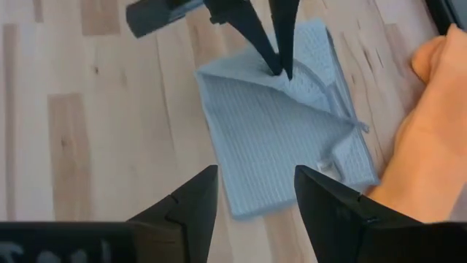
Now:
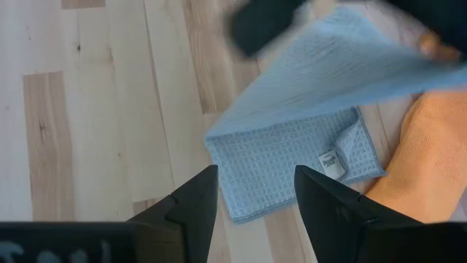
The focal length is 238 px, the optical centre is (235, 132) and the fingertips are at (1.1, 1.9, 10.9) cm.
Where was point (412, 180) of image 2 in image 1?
[407, 188]
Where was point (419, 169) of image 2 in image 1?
[413, 179]
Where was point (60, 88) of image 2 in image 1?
[80, 107]
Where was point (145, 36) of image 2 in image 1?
[156, 58]
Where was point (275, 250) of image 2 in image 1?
[275, 249]
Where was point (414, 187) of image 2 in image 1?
[408, 194]
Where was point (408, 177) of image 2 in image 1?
[403, 186]
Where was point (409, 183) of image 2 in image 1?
[404, 190]
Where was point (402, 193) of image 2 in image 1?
[398, 199]
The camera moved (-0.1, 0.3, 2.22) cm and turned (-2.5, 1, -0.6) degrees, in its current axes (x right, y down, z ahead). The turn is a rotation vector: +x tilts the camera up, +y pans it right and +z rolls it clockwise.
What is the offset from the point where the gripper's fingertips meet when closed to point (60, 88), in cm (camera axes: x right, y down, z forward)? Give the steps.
Same point in image 1: (80, 107)
Lens distortion: small
Corrected for the turn = (80, 107) rotated by (2.5, -1, 0.6) degrees = (73, 94)
Shift in x = 73 − 60 = 13 px
Pixels from centre = 73 − 235 = -162 px
Depth = (focal length × move right − pixels from centre × move ahead) ÷ shift = (238 × (-0.1) − (-162) × 2.22) ÷ 13 = (-23.8 − (-359.64)) ÷ 13 = 335.84 ÷ 13 = 25.8 cm
Right of the camera ≈ -19.2 cm
Down from the camera ≈ -4.9 cm
From the fingertips = (right, down, depth) − fingertips = (-19.2, -4.9, 25.8) − (1.1, 1.9, 10.9) = (-20.3, -6.8, 14.9) cm
Between the fingers? no
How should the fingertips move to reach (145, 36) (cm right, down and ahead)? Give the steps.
Same point in image 1: (156, 58)
Lens distortion: small
Corrected for the turn = (156, 58) rotated by (2.5, -1, 0.6) degrees = (151, 45)
Shift in y = 45 − 36 = 9 px, too small to triangulate
Depth ≈ 27.5 cm
Right of the camera = (x − centre x) × depth ÷ focal length = (145 − 235) × 27.5 ÷ 238 = -10.4 cm
Down from the camera = (y − centre y) × depth ÷ focal length = (36 − 132) × 27.5 ÷ 238 = -11.1 cm
From the fingertips = (right, down, depth) − fingertips = (-10.4, -11.1, 27.5) − (1.1, 1.9, 10.9) = (-11.5, -13.0, 16.6) cm
Between the fingers? no
